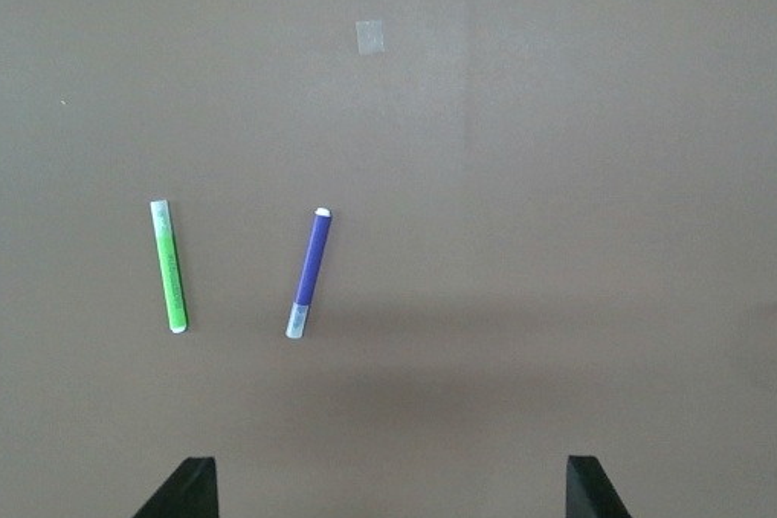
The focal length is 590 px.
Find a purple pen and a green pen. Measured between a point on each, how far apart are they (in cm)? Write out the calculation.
Purple pen: pixel (322, 217), depth ~ 57.4 cm
Green pen: pixel (159, 208), depth ~ 57.2 cm
Offset in the image plane ~ 15.9 cm
Depth offset = 57.4 - 57.2 = 0.2 cm
Straight-line distance = sqrt(offset in the image plane**2 + depth offset**2) = sqrt(15.9**2 + 0.2**2) = 15.9 cm
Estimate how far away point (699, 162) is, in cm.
56.6
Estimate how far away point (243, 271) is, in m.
0.587
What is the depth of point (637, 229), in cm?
57.6
